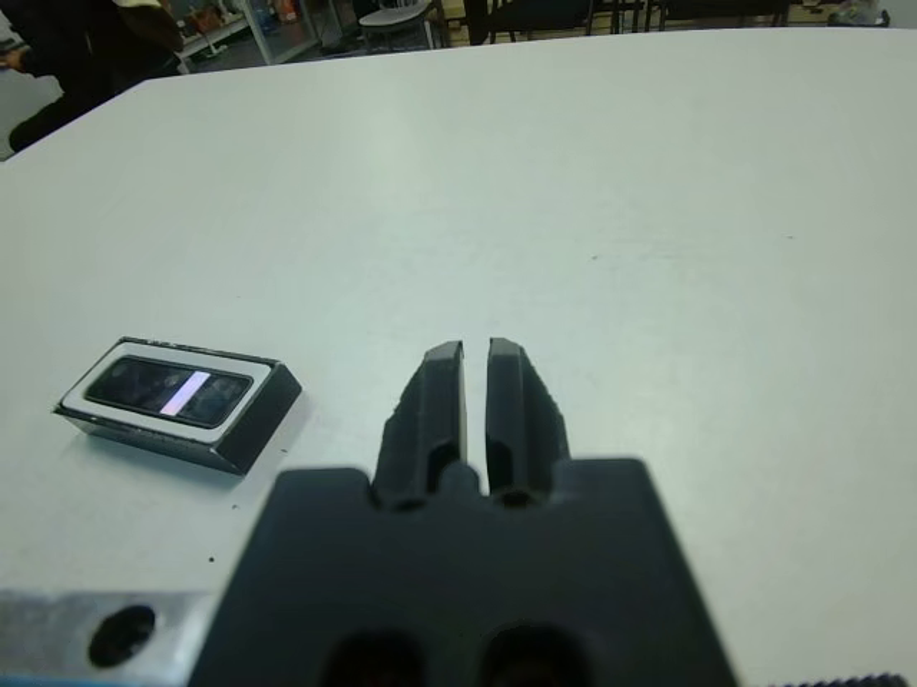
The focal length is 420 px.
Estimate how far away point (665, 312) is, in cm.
20.9
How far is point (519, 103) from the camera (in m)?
0.40
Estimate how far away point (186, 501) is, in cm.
18.1
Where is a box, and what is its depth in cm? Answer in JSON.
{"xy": [202, 407], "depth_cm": 18.4}
